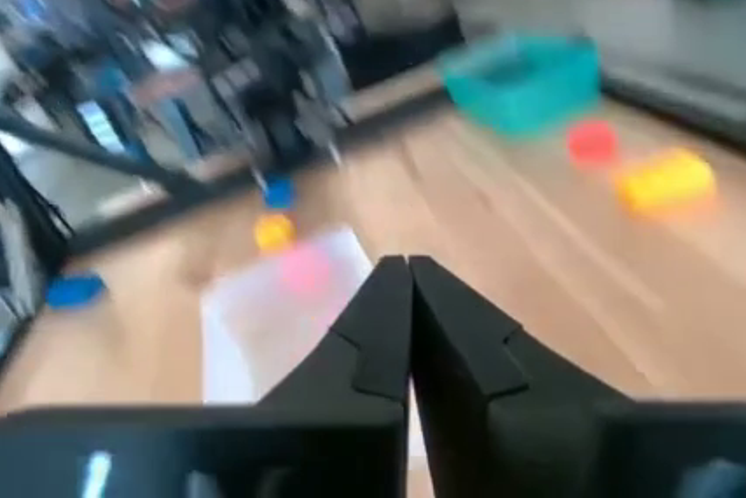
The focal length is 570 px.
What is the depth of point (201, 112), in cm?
220.4
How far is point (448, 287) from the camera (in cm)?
8.7
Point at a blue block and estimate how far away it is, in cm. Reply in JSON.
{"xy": [74, 290], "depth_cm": 66.1}
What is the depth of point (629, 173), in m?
0.471
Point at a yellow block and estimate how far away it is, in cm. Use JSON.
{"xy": [664, 184], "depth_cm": 45.0}
